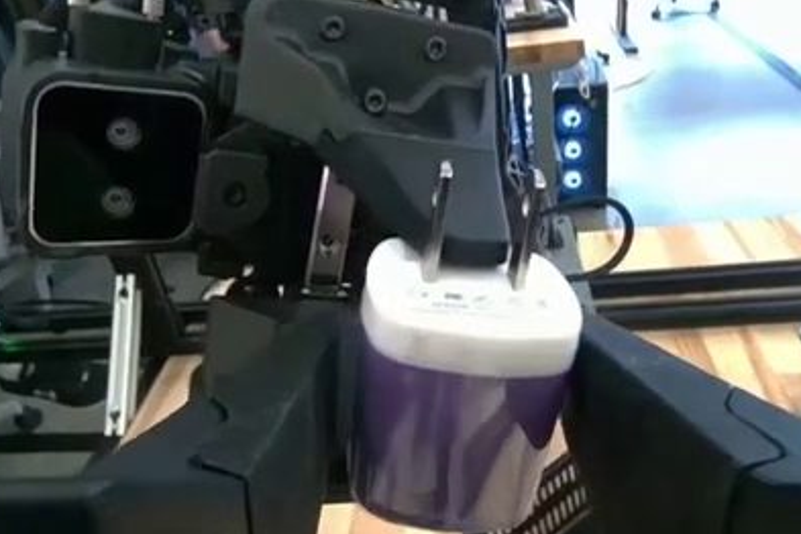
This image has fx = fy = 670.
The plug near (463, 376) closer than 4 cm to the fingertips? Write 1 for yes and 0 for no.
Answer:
1
